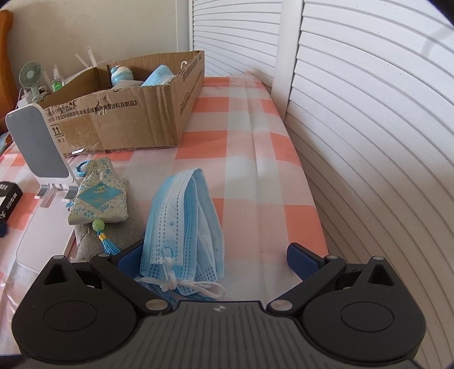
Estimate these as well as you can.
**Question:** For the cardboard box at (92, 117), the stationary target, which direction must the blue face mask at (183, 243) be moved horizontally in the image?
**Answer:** left

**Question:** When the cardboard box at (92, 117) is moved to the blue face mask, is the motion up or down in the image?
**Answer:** down

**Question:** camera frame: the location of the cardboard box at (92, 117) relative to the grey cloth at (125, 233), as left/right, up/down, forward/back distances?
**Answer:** left by 7.1 centimetres, up by 11.5 centimetres, forward by 5.0 centimetres

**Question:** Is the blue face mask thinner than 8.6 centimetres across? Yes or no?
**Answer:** yes

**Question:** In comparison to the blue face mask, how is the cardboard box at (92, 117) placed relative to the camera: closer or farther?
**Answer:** farther

